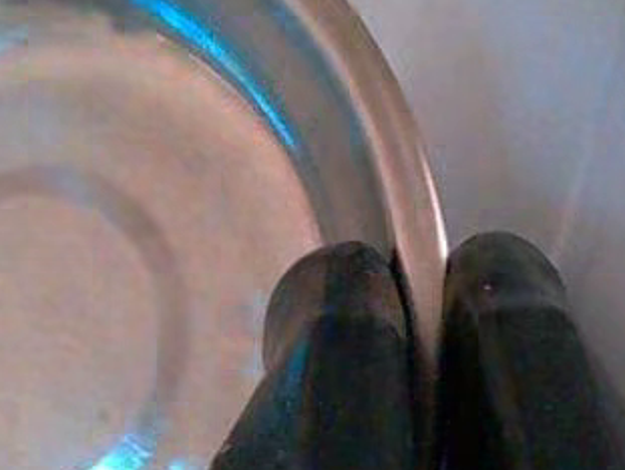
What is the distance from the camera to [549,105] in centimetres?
12.8

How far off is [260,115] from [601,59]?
54mm

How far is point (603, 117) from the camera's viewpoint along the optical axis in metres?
0.12

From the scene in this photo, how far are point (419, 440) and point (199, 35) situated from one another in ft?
0.25

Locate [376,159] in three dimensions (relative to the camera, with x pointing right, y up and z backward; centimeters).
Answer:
(0.7, 0.8, -9.0)

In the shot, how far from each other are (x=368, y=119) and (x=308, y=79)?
19 mm

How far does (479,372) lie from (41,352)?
85 millimetres

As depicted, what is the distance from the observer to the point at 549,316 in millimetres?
73

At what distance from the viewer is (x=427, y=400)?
81 mm

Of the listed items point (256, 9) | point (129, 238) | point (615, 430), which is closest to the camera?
point (615, 430)

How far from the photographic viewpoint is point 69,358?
13.0 centimetres

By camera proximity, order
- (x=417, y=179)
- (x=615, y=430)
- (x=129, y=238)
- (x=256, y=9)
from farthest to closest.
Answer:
1. (x=129, y=238)
2. (x=256, y=9)
3. (x=417, y=179)
4. (x=615, y=430)

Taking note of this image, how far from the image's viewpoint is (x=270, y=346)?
81 mm

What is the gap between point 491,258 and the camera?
0.08 metres

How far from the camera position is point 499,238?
0.09 meters

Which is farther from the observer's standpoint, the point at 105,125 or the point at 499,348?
the point at 105,125

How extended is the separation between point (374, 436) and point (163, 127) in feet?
0.28

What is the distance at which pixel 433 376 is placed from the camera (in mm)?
82

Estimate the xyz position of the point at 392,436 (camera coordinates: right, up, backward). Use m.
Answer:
(0.006, -0.016, -0.064)

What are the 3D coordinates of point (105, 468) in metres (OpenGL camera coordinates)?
(-0.031, -0.036, -0.125)

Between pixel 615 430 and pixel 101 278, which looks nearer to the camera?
pixel 615 430

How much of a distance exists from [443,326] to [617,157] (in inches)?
2.06
